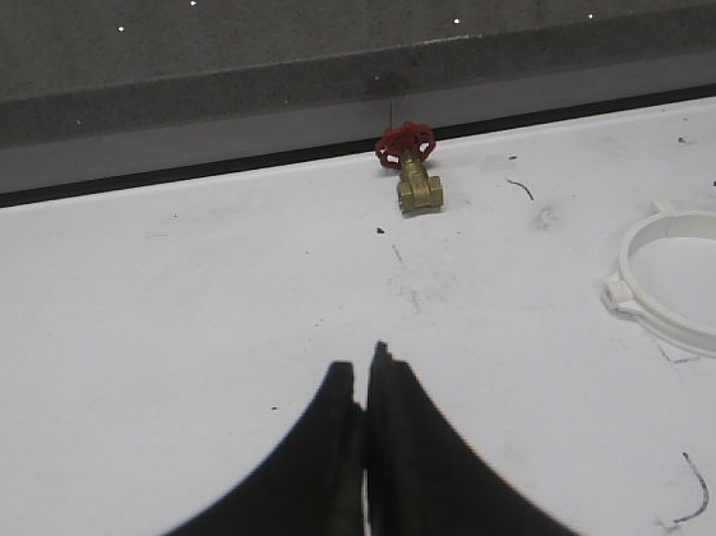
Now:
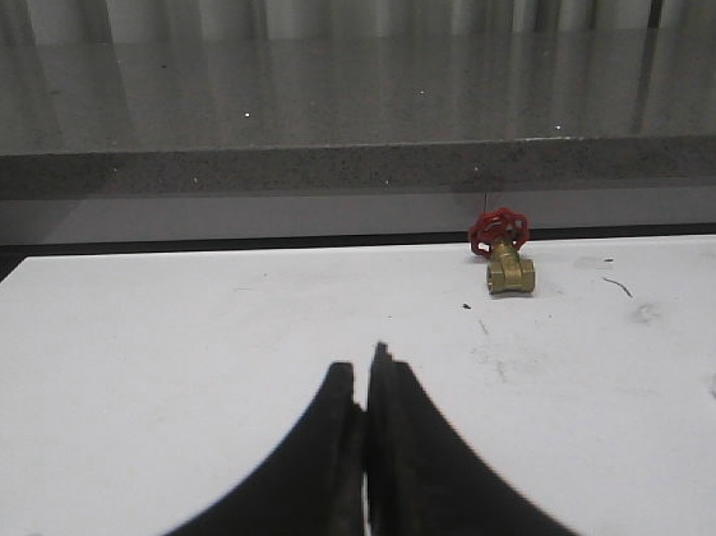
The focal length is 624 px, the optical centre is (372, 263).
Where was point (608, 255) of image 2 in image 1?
[511, 152]
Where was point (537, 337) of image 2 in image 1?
[448, 258]
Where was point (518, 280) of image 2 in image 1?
[427, 198]
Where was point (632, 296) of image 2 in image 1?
[534, 199]
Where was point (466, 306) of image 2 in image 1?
[380, 231]
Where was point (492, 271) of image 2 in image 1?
[401, 192]
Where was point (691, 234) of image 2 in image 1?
[590, 116]
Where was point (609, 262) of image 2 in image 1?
[513, 160]
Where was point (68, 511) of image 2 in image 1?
[26, 510]
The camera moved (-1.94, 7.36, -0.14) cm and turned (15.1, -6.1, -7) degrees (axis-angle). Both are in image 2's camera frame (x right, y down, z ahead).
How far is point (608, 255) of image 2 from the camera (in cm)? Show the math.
In image 1: (511, 152)
Lens distortion: small
With the camera's turn undone = (511, 152) rotated by (-15.1, 6.1, 7) degrees = (584, 339)
Parallax in y = 339 - 255 = 84 px
Pixels from centre = 339 - 263 = 76 px
Depth = (focal length * move down - pixels from centre * move ahead) / parallax = (624 * 7.36 - 76 * (-0.14)) / 84 = (4592.64 - (-10.64)) / 84 = 4603.28 / 84 = 54.8 cm
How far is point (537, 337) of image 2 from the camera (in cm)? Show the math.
In image 1: (448, 258)
Lens distortion: small
With the camera's turn undone = (448, 258) rotated by (-15.1, 6.1, 7) degrees = (510, 442)
Parallax in y = 442 - 337 = 105 px
Pixels from centre = 442 - 263 = 179 px
Depth = (focal length * move down - pixels from centre * move ahead) / parallax = (624 * 7.36 - 179 * (-0.14)) / 105 = (4592.64 - (-25.06)) / 105 = 4617.7 / 105 = 44.0 cm
